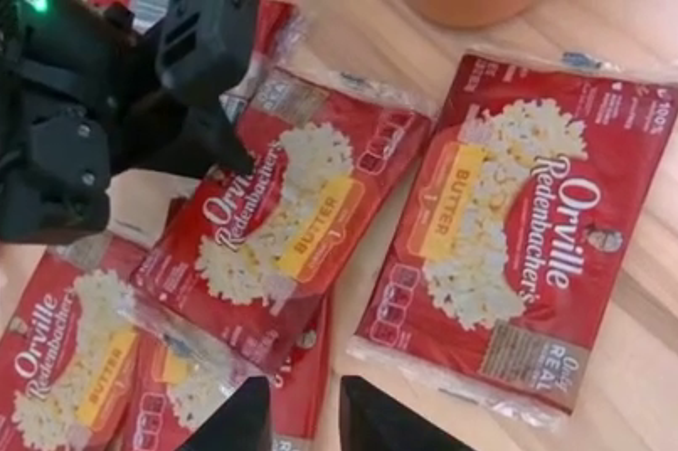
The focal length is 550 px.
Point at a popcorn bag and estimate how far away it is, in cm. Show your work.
Pixel: (544, 153)
Endpoints: (457, 392), (572, 69)
Size in pixels = sqrt((572 - 457)^2 + (392 - 69)^2) = 343 px
Real size ≈ 16.9 cm
Distance from the camera = focal length * real size / size in pixels = 550 * 16.9 / 343 = 27.1 cm
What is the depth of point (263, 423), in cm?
8.3
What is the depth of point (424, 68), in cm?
30.5
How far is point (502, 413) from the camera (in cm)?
26.1
